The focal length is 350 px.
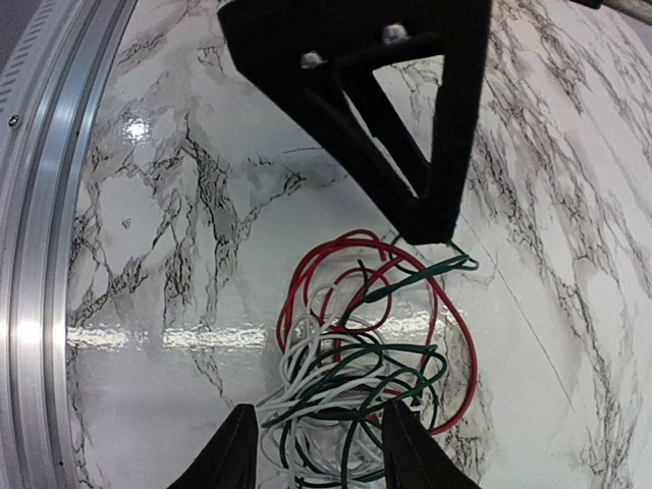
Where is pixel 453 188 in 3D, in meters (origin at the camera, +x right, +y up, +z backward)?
(0.037, 0.015, -0.091)

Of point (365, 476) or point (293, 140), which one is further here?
point (293, 140)

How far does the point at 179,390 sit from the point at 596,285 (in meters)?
0.27

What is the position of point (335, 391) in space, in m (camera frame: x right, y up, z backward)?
(0.007, -0.061, -0.134)

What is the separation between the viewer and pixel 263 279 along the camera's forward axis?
0.557 feet

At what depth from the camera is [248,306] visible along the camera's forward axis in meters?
0.17

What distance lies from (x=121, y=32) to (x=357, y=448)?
32.5 cm

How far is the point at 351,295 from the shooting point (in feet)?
0.56

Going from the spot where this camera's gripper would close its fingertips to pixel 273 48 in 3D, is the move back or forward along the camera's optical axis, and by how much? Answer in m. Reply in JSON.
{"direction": "back", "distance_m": 0.017}

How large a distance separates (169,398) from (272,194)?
0.383 ft

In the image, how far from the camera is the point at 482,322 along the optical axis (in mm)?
174

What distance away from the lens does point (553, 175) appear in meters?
0.21

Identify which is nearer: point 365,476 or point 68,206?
point 365,476

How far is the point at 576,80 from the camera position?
0.829ft

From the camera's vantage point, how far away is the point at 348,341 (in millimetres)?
162

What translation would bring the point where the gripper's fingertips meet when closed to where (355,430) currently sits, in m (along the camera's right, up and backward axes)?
(0.015, -0.031, -0.045)

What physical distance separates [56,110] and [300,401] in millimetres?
245

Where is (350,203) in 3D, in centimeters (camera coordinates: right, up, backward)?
(1.8, 2.1, -18.6)

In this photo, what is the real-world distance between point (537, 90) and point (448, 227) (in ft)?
0.77

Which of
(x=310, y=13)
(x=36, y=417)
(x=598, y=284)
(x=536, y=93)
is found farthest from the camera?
(x=536, y=93)

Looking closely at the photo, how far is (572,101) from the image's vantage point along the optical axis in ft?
0.79

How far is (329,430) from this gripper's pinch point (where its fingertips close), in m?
0.07

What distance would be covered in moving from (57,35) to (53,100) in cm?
8.8

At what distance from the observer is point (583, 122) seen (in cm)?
23.5

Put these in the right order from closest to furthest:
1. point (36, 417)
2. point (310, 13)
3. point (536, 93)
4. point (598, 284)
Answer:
point (310, 13) → point (36, 417) → point (598, 284) → point (536, 93)

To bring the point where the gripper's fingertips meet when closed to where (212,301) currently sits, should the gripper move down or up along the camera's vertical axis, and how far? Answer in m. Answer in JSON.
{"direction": "up", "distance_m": 0.023}

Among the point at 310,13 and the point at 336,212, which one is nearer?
the point at 310,13
